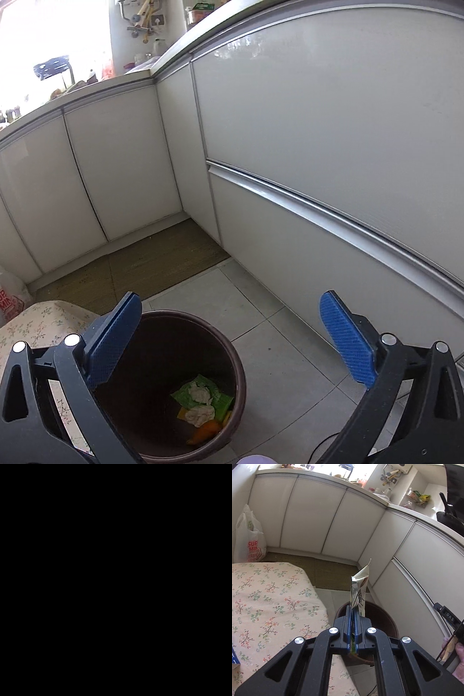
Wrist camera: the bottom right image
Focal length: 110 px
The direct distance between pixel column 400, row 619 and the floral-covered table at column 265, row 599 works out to 28 in.
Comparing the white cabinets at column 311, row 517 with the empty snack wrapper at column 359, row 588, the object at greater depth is the white cabinets.
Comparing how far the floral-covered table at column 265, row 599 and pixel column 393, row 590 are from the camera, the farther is pixel column 393, row 590.
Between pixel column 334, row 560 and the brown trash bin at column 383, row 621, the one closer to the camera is the brown trash bin at column 383, row 621.
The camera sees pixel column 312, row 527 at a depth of 32 in.
